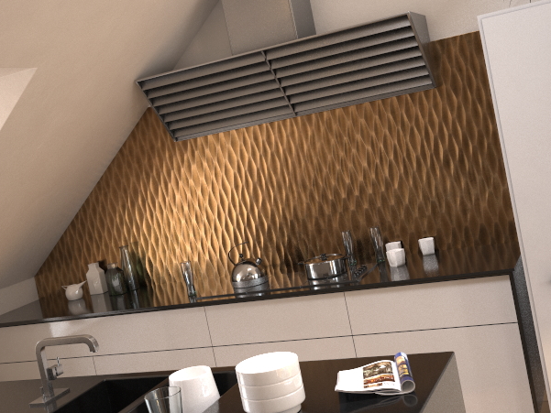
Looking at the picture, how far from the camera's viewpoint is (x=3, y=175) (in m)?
4.00

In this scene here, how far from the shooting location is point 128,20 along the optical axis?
3881 millimetres

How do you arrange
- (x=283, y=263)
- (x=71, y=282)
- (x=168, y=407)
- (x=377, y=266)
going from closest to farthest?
(x=168, y=407)
(x=377, y=266)
(x=283, y=263)
(x=71, y=282)

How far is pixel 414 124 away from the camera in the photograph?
4227mm

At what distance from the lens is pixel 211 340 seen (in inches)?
165

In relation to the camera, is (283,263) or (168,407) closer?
(168,407)

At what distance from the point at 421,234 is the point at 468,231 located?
24cm

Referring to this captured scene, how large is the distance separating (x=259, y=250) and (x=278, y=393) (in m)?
2.44

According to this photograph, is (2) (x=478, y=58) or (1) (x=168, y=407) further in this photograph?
(2) (x=478, y=58)

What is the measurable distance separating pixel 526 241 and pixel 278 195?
1597 millimetres

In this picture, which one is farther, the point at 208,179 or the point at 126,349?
the point at 208,179

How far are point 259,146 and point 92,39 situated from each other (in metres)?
1.21

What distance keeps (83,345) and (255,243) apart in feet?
3.66

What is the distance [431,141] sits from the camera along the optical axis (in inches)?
166

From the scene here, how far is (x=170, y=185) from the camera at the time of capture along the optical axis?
15.8 feet

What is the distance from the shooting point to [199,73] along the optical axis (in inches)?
168

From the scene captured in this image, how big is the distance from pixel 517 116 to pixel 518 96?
0.08 metres

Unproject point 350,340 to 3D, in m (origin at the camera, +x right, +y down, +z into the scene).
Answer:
(0.35, 0.63, 3.90)

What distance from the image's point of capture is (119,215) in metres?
4.99

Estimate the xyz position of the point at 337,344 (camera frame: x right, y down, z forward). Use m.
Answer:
(0.30, 0.66, 3.93)

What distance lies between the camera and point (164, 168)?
482cm

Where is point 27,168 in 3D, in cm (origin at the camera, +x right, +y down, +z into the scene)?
(-128, -19, 416)

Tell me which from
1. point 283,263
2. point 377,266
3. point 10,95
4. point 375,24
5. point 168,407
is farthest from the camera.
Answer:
point 283,263
